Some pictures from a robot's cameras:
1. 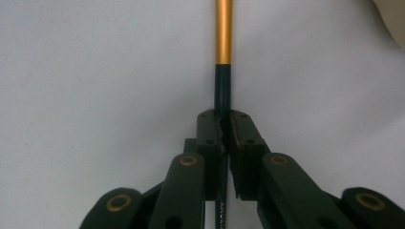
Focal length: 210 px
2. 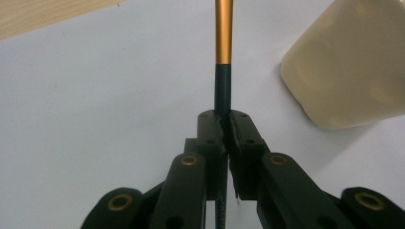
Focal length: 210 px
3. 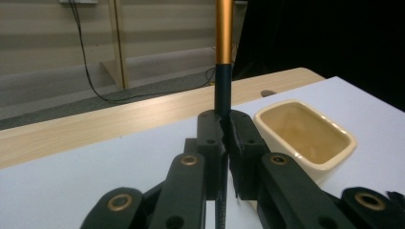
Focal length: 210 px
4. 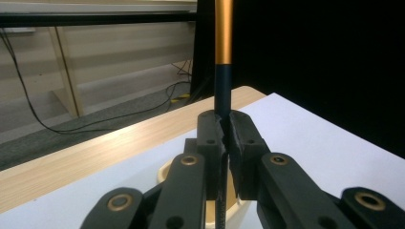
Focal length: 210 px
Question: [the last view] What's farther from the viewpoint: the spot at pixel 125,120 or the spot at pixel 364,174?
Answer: Between the spot at pixel 125,120 and the spot at pixel 364,174, the object deeper in the scene is the spot at pixel 125,120.

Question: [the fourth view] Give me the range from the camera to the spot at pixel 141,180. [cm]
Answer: The range from the camera to the spot at pixel 141,180 is 31.8 centimeters.

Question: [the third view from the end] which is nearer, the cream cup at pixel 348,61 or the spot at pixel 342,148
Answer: Between the cream cup at pixel 348,61 and the spot at pixel 342,148, the one that comes first in depth is the cream cup at pixel 348,61.

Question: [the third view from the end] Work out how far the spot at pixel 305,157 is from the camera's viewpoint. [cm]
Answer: The spot at pixel 305,157 is at a depth of 18.4 centimeters.

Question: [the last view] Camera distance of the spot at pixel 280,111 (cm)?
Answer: The camera is separated from the spot at pixel 280,111 by 54.9 centimeters.

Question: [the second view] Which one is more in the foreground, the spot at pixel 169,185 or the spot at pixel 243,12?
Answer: Comparing the spot at pixel 169,185 and the spot at pixel 243,12, the smaller distance from the camera belongs to the spot at pixel 169,185.

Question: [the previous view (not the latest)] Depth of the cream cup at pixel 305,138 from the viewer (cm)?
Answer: The distance between the lens and the cream cup at pixel 305,138 is 24.9 centimeters.

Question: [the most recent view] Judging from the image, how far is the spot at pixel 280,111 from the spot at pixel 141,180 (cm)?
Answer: The 3D distance between the spot at pixel 280,111 and the spot at pixel 141,180 comes to 39.4 centimeters.

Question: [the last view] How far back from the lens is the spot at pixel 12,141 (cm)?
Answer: The range from the camera to the spot at pixel 12,141 is 115.0 centimeters.

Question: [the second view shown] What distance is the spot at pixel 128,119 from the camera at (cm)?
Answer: The camera is separated from the spot at pixel 128,119 by 17.4 centimeters.

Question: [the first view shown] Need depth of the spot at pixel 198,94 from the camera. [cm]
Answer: The range from the camera to the spot at pixel 198,94 is 10.4 centimeters.

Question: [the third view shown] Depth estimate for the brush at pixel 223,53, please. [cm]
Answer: The brush at pixel 223,53 is at a depth of 9.3 centimeters.

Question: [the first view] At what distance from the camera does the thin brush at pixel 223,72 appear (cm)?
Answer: Seen from the camera, the thin brush at pixel 223,72 lies at a depth of 9.2 centimeters.

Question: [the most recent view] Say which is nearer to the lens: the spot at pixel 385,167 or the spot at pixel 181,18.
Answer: Comparing how far the spot at pixel 385,167 and the spot at pixel 181,18 are from the camera, the nearer is the spot at pixel 385,167.

